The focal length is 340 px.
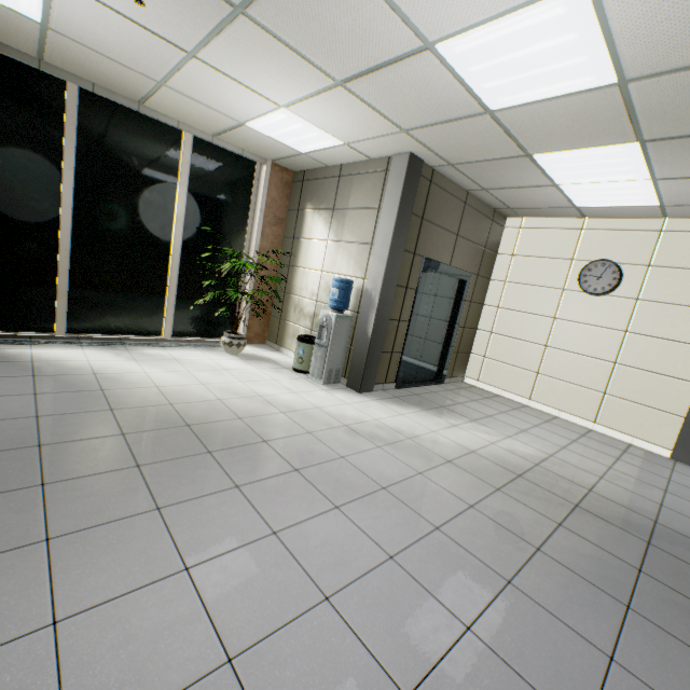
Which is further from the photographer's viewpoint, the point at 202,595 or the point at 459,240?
the point at 459,240

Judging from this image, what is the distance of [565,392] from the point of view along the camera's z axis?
5.83 meters

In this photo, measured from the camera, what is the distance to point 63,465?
2.27 meters

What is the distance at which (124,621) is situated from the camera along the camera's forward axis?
4.65 feet

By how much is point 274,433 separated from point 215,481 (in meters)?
0.90

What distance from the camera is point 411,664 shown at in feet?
4.83

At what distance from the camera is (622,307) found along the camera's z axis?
17.4ft

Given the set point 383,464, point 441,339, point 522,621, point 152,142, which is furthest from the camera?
point 441,339

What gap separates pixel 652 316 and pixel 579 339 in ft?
3.16

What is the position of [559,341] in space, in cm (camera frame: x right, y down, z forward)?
(367, -6, 592)

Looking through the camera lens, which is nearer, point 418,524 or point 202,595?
point 202,595

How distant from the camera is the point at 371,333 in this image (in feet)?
15.9

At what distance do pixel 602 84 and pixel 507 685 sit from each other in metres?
3.74

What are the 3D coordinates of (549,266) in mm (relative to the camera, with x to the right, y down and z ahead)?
(3581, -1370, 6047)

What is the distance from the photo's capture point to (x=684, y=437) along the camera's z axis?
4.77 m

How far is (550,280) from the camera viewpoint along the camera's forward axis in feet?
19.8

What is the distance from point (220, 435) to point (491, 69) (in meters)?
3.66

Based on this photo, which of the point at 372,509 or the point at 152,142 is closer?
the point at 372,509

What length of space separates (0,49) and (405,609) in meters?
6.39

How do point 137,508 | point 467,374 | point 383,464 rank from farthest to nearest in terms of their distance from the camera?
1. point 467,374
2. point 383,464
3. point 137,508

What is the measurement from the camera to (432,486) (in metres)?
2.90

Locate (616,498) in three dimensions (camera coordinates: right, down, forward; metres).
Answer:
(2.63, 1.49, 3.34)

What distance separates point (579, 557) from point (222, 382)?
152 inches
